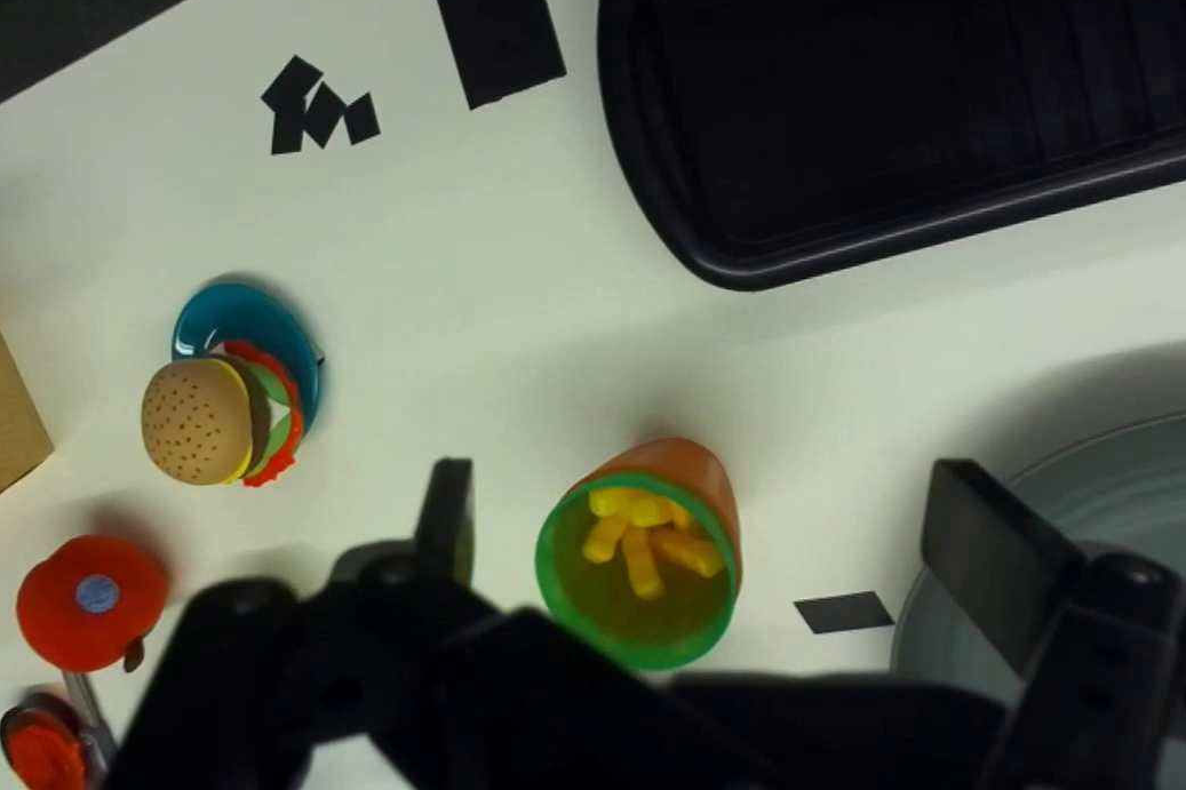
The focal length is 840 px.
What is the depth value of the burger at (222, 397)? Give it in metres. 0.410 metres
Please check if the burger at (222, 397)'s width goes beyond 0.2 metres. Nope
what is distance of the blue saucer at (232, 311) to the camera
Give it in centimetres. 45.4 centimetres
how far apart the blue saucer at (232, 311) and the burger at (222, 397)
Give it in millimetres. 65 millimetres
